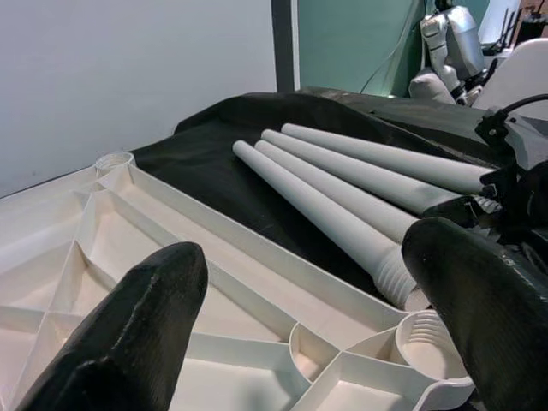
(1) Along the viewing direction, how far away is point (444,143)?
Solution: 49.4 cm
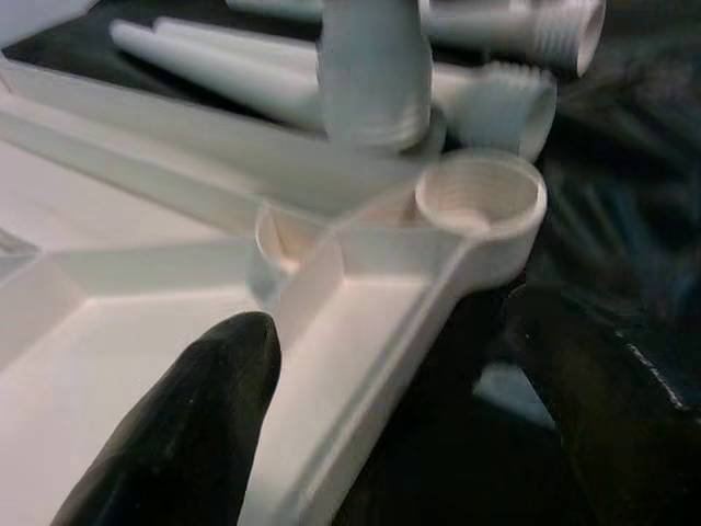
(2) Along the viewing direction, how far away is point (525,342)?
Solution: 9.4 cm
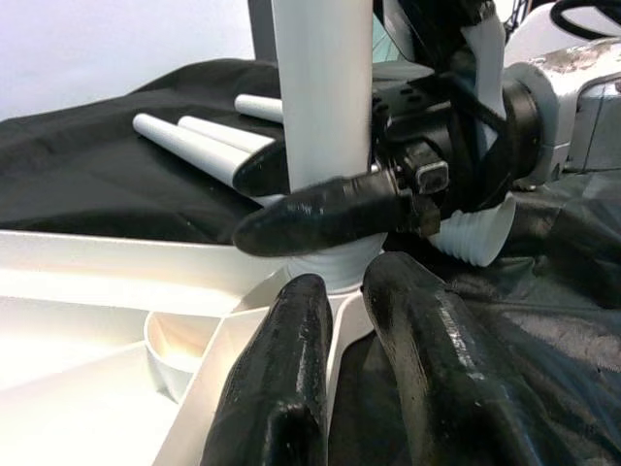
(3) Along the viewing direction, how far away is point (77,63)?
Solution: 60.4 cm
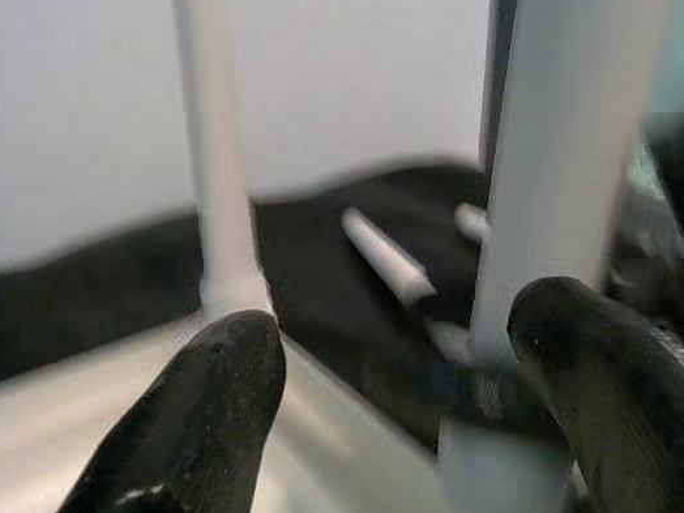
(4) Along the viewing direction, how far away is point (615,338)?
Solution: 7.3 cm
